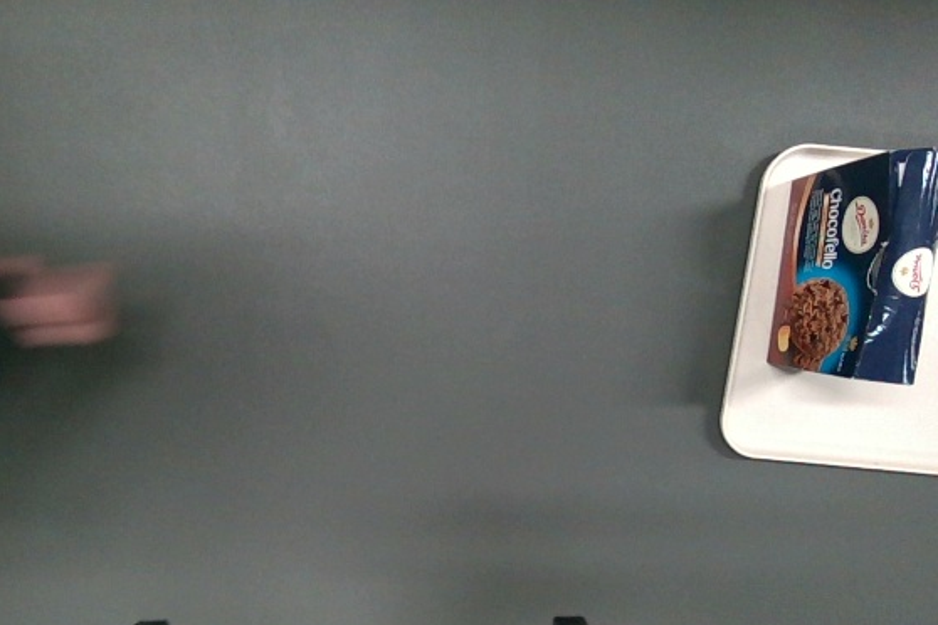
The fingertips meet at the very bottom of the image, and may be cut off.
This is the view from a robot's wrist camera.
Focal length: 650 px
Only counting the approach direction, the cookie box at (854, 269) is forward of the fingertip plane by 0.282 metres.
In its own frame, the gripper should go toward the cookie box at (854, 269) by 0.311 metres right and 0.100 metres up.
